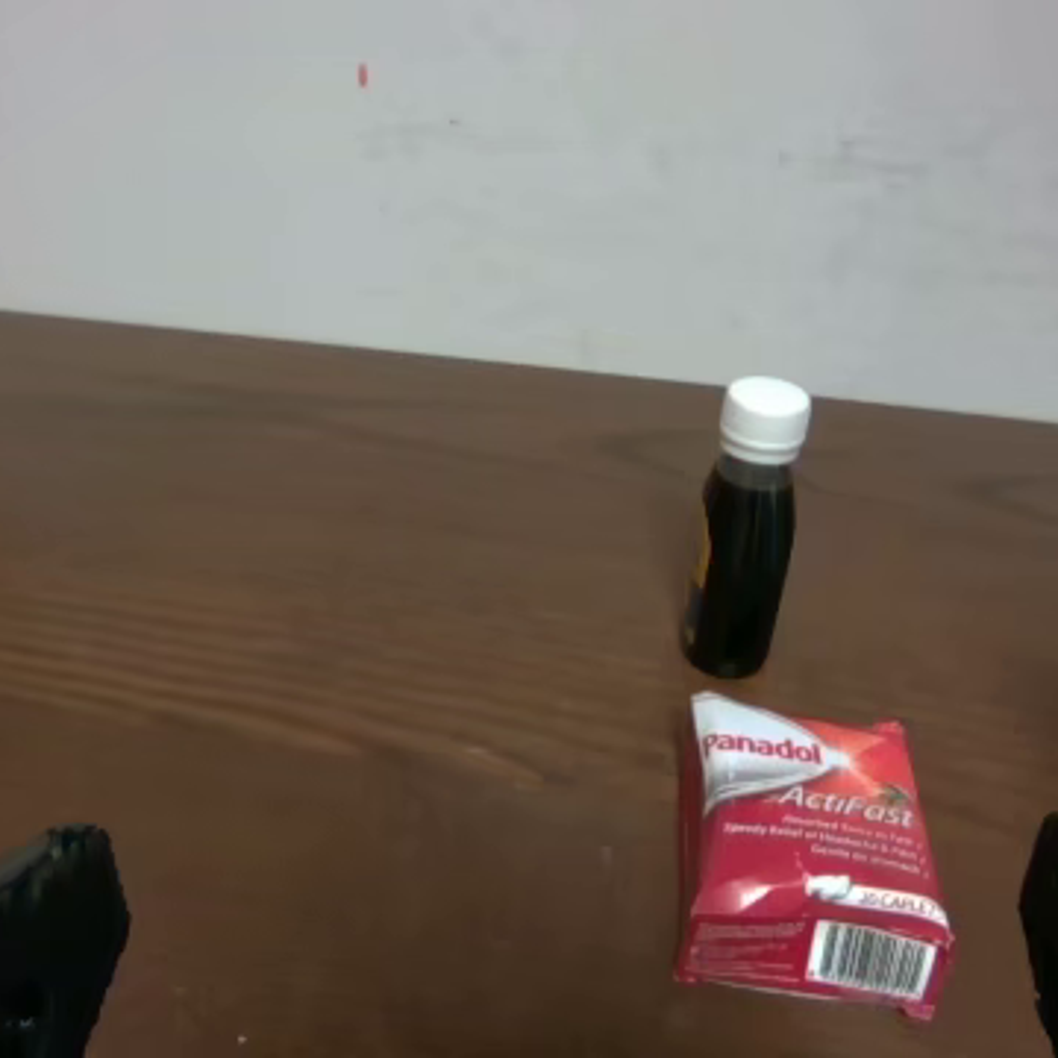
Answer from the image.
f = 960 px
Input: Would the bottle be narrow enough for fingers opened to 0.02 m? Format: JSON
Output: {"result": false}
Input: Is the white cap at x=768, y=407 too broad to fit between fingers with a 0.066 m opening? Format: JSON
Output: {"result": false}
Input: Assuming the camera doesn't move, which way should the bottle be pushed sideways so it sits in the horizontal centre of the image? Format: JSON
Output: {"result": "left"}
